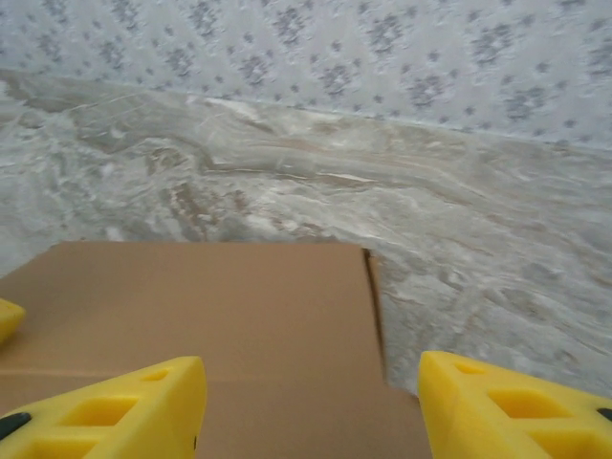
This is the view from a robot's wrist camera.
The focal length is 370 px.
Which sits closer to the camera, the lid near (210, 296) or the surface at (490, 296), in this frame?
The lid near (210, 296) is nearer.
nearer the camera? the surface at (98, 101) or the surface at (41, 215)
The surface at (41, 215), I think.
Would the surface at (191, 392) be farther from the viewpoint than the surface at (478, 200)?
no
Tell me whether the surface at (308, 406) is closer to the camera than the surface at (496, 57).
yes
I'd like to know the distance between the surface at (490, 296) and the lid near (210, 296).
Around 0.242 m, point to point.
